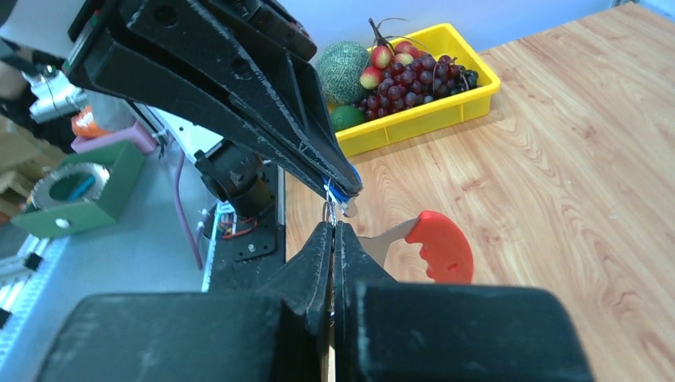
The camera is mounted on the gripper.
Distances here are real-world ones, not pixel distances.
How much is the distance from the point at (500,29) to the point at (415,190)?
about 0.447 m
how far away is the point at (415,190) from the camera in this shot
about 0.505 m
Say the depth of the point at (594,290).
about 0.352 m
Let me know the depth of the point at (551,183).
about 0.446 m
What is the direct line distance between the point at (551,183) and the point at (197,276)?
about 0.518 m
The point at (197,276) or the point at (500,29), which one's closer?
the point at (197,276)
